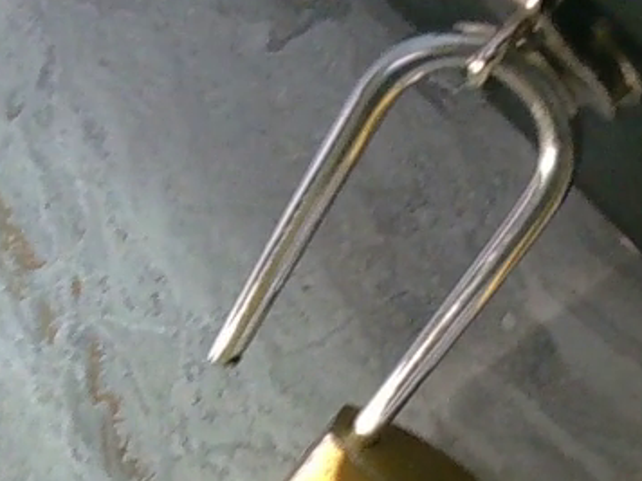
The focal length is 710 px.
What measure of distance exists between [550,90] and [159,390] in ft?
0.315

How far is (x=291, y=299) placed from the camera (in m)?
0.131

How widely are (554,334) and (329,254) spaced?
0.142 feet

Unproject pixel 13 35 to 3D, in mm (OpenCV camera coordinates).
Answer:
(-69, -46, 176)

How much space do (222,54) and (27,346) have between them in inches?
2.83

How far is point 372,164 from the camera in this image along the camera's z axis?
13.2cm

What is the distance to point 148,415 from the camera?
137 millimetres

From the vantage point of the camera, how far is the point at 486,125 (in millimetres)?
125

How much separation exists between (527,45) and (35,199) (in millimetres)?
122

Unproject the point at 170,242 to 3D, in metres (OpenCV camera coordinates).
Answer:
(-0.029, 0.001, 0.145)

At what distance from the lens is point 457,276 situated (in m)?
0.120

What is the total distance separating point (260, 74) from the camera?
0.480 feet

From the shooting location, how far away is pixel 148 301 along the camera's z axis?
5.65 inches

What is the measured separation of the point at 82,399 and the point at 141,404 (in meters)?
0.014

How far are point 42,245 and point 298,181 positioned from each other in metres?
0.059

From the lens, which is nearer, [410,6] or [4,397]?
[410,6]

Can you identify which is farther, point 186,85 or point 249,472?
point 186,85

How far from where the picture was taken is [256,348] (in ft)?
0.432

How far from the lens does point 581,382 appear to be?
107 millimetres

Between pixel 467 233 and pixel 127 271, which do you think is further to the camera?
pixel 127 271

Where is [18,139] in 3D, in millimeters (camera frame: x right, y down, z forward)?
(-65, -22, 168)
